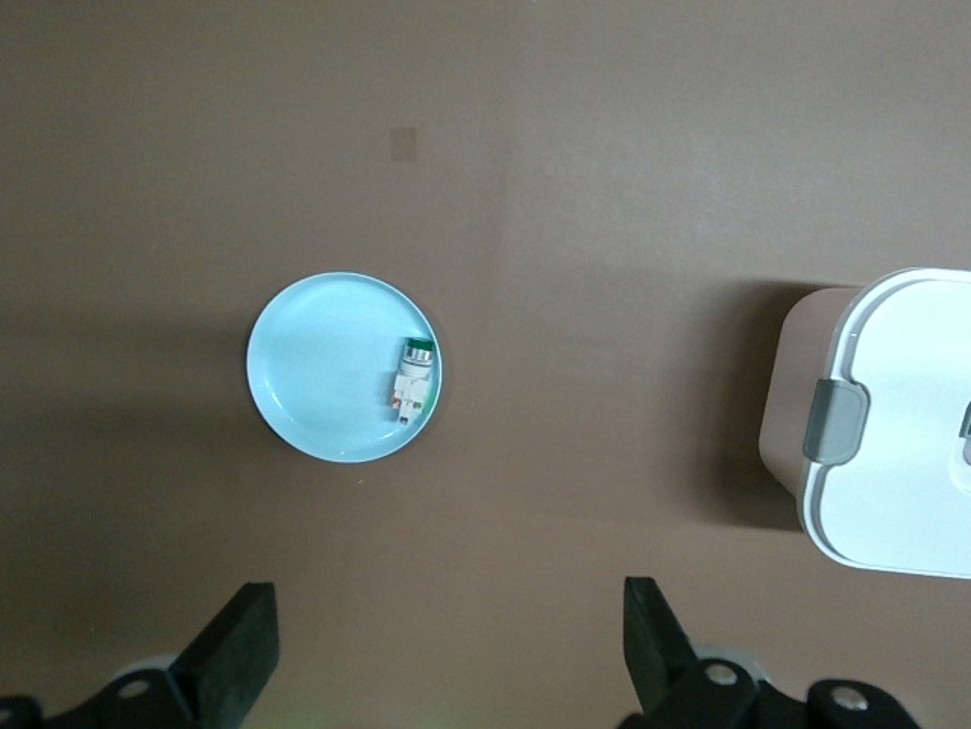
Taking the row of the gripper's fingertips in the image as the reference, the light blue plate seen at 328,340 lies above it.
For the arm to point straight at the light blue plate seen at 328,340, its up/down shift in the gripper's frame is 55 mm up.
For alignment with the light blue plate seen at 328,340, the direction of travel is left.
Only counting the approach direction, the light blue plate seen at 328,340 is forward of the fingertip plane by 409 mm.
